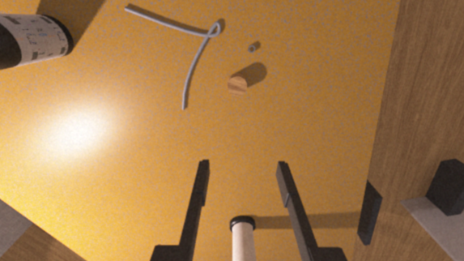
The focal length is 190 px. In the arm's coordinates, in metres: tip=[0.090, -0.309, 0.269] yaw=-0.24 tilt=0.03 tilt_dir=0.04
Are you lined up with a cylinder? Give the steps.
Cylinder: at (236, 84)
Spot straight below the gripper: (235, 82)
Gap right in the picture ≈ 0.003 m
Gap up in the picture ≈ -0.005 m
Picture right, in the arm's axes = (cos(yaw), sin(yaw)) = (cos(-0.24), sin(-0.24)) = (0.971, -0.238)
Picture up, in the arm's axes = (-sin(yaw), cos(yaw)) = (0.238, 0.971)
Move = gap right × picture right + gap up × picture up = 0.003 × (0.971, -0.238) + (-0.005) × (0.238, 0.971) = (0.002, -0.006) m
Goal = tip + move = (0.090, -0.309) + (0.002, -0.006) = (0.092, -0.315) m
Distance to move = √(0.002² + (-0.006)²) = 0.006 m
Lined up (within 0.02 m)? 0.006 < 0.02, so yes
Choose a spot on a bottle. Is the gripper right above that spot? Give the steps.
Bottle: at (19, 40)
Spot straight below the gripper: (235, 82)
Gap right in the picture ≈ -0.295 m
Gap up in the picture ≈ 0.071 m
Picture right, in the arm's axes = (cos(yaw), sin(yaw)) = (cos(-0.24), sin(-0.24)) = (0.971, -0.238)
Picture up, in the arm's axes = (-sin(yaw), cos(yaw)) = (0.238, 0.971)
Move = gap right × picture right + gap up × picture up = -0.295 × (0.971, -0.238) + 0.071 × (0.238, 0.971) = (-0.270, 0.139) m
Goal = tip + move = (0.090, -0.309) + (-0.270, 0.139) = (-0.180, -0.170) m
Distance to move = √((-0.270)² + 0.139²) = 0.304 m
Lined up (within 0.02 m)? 0.304 ≥ 0.02, so no
